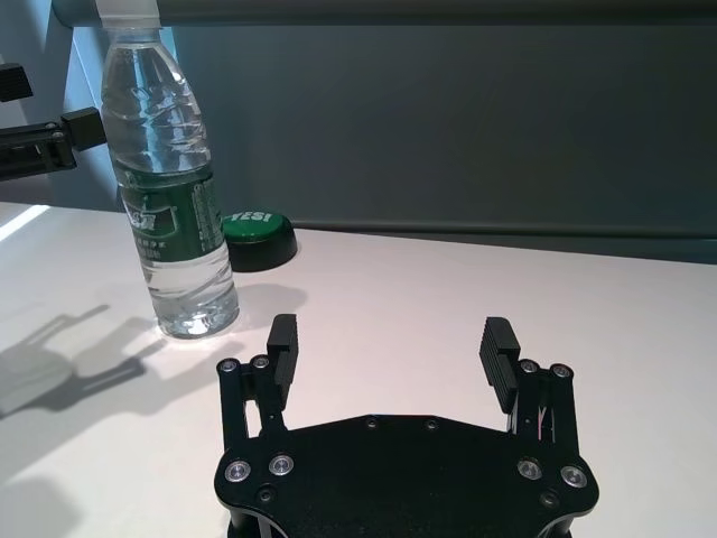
Prompt: The bottle located at x=169, y=201 — depth? Write numbers in words.
Response: twenty-eight centimetres

Prompt: Need depth of the spot at x=129, y=22 from the camera. Write numbers in words.
Response: twenty-four centimetres

Prompt: Which is closer to where the photo was taken from, the spot at x=597, y=212 or the round green disc located at x=259, y=231?
Response: the round green disc located at x=259, y=231

Prompt: If I'm looking through this camera, how far away is the spot at x=133, y=300? Write numbers in words.
Response: thirty-eight centimetres

Prompt: Can you estimate how far the round green disc located at x=259, y=231 is from the bottle located at x=169, y=201? Write numbers in words.
Response: fourteen centimetres

Prompt: If I'm looking through this camera, how far away is the spot at x=315, y=415? Write numbers in words.
Response: twenty-seven centimetres

